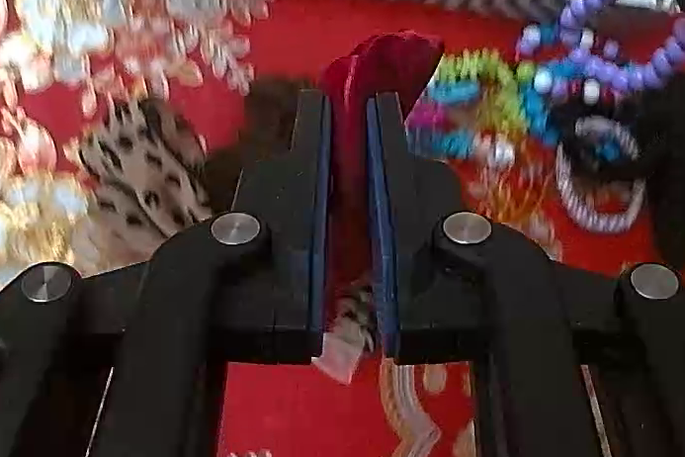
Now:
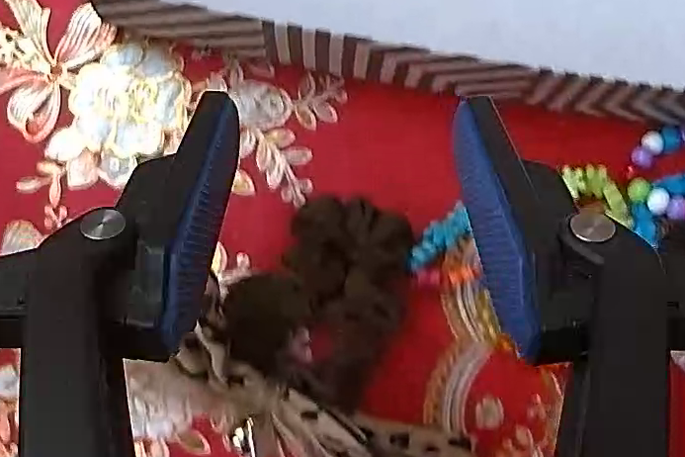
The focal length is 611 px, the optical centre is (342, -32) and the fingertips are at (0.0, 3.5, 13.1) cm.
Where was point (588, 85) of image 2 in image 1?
out of view
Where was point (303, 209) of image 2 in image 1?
[251, 93]
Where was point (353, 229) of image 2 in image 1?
[301, 104]
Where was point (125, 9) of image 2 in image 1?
out of view
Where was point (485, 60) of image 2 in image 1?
out of view
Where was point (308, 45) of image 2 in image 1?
out of view
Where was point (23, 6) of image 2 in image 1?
out of view
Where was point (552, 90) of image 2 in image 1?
out of view
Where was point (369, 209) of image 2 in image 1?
[313, 85]
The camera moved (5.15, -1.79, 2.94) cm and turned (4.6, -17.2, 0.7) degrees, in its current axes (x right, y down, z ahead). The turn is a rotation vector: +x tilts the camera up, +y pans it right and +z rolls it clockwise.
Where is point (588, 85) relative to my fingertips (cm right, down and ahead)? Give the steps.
Same point in image 1: out of view, so can't triangulate
Depth by eye ≈ 21.4 cm
Right of the camera ≈ 9.2 cm
Down from the camera ≈ 4.4 cm
From the fingertips = (right, down, depth) - fingertips = (9.2, 4.4, 21.4) - (0.0, 3.5, 13.1) = (9.2, 0.9, 8.3) cm
Between the fingers? no
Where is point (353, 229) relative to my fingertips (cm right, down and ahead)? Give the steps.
Same point in image 1: (301, 104)
Lens distortion: large, but it mostly cancels out here
Without the rotation = (301, 104) rotated by (-4.6, 17.2, -0.7) degrees = (490, 161)
Shift in x = 490 - 353 = 137 px
Pixels from centre = 490 - 342 = 148 px
Depth = (focal length · move right - pixels from centre · move ahead) / shift = (611 · 5.15 - 148 · 2.94) / 137 = (3146.65 - 435.12) / 137 = 2711.53 / 137 = 19.8 cm
Right of the camera ≈ 0.4 cm
Down from the camera ≈ 9.1 cm
From the fingertips = (right, down, depth) - fingertips = (0.4, 9.1, 19.8) - (0.0, 3.5, 13.1) = (0.4, 5.6, 6.7) cm
Between the fingers? no
